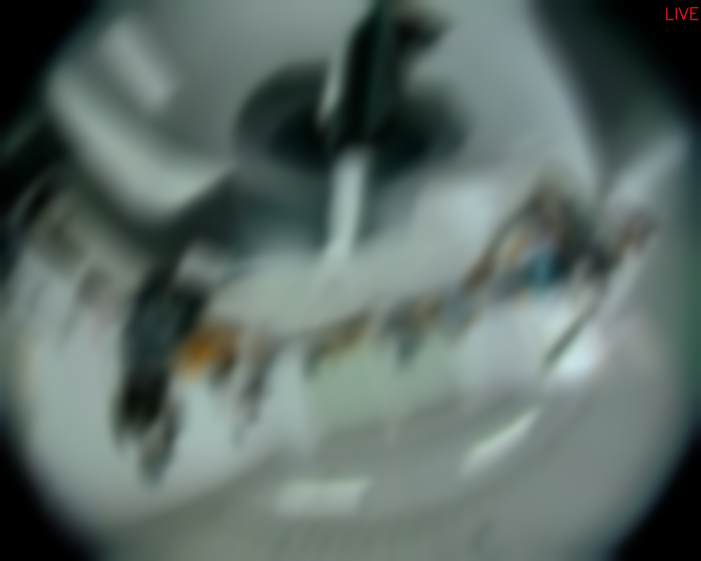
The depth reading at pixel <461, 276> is 3.1 m.
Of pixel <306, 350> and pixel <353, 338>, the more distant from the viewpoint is pixel <306, 350>.
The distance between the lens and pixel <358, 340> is 3.3 m.
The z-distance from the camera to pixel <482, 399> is 2.8 m.
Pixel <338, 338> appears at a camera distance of 4.3 m.
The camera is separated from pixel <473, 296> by 3.7 m.
